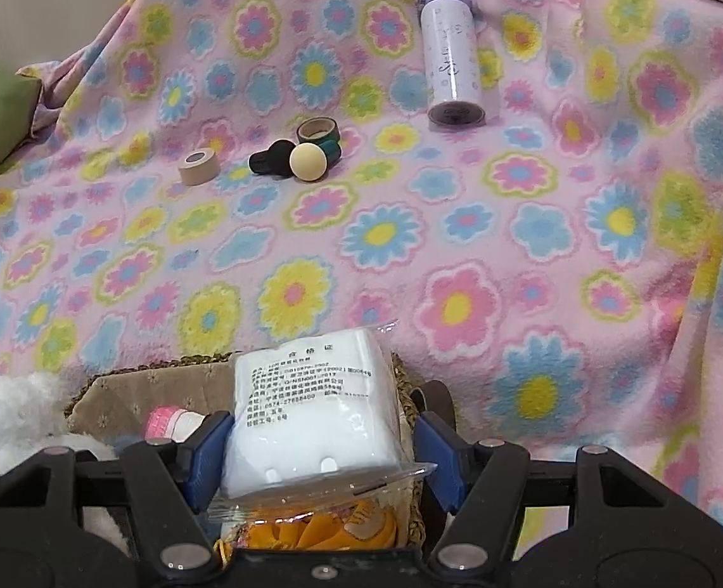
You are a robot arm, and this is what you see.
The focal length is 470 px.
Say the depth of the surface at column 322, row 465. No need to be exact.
Approximately 11cm.
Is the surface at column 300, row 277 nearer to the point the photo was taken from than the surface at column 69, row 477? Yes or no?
No.
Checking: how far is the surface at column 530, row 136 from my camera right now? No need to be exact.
Looks like 44cm.
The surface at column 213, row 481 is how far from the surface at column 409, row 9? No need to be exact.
Roughly 57cm in a straight line.
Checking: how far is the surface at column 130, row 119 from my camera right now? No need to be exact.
Roughly 57cm.
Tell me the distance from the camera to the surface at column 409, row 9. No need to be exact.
51cm, roughly.
